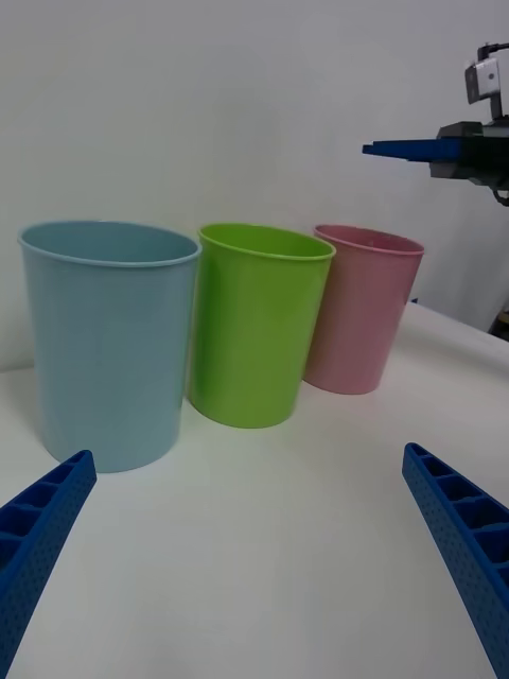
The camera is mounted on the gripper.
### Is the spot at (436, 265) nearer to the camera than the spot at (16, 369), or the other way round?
The spot at (16, 369).

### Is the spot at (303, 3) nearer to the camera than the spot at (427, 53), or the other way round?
The spot at (303, 3).

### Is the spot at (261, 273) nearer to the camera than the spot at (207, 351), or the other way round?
The spot at (261, 273).

